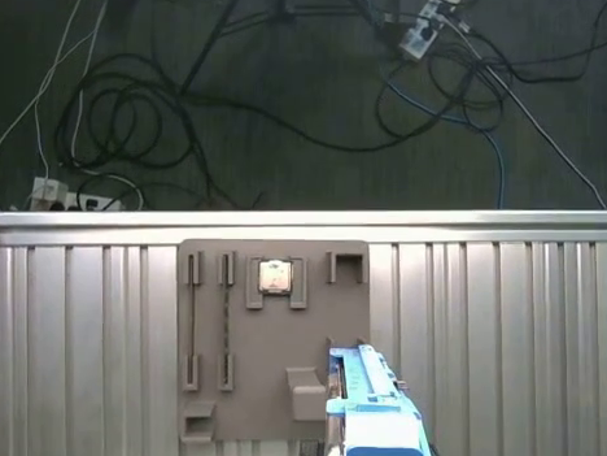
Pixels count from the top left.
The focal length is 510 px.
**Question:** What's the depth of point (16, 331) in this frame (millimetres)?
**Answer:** approximately 550 mm

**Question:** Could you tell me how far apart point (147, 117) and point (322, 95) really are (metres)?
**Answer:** approximately 0.48 m

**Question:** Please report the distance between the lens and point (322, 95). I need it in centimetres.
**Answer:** approximately 144 cm

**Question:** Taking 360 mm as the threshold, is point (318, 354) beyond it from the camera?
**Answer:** yep

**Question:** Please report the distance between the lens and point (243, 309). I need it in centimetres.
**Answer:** approximately 55 cm

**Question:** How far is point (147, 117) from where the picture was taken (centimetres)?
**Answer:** approximately 142 cm

